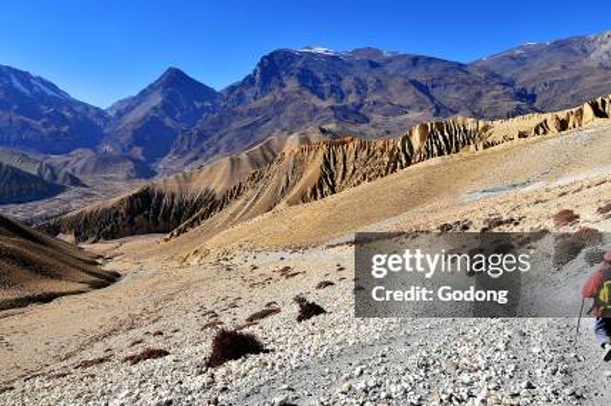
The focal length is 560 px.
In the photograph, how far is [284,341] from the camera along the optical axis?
848 inches

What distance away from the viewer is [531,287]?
23925mm

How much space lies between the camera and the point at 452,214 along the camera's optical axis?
2258 inches

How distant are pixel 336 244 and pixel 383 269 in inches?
1200

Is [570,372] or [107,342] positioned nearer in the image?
[570,372]

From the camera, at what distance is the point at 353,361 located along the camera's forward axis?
649 inches

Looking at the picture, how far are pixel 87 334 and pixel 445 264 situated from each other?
2685cm

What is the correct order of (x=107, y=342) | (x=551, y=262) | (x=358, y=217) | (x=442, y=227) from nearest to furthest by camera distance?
(x=551, y=262), (x=107, y=342), (x=442, y=227), (x=358, y=217)

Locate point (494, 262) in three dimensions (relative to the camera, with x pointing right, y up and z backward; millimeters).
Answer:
(9281, -2924, -28380)

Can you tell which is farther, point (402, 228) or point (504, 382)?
point (402, 228)

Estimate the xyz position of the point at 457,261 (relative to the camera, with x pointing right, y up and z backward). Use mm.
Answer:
(8031, -3073, -30435)

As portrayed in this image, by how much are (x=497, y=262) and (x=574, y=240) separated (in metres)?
3.84

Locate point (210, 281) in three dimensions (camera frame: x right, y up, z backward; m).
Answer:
(-9.78, -8.00, -57.53)

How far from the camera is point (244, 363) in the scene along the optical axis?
17.7 meters

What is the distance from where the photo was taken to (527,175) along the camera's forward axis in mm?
73948

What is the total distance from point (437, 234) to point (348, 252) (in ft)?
30.1

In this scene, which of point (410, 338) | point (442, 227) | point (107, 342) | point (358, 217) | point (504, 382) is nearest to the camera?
point (504, 382)

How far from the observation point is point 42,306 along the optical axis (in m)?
59.9

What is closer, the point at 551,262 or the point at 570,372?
the point at 570,372

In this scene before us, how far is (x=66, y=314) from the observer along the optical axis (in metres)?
53.0

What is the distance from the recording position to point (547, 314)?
20.5 m

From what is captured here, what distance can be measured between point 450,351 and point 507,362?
1880 millimetres

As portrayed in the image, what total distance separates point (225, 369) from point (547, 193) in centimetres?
4020
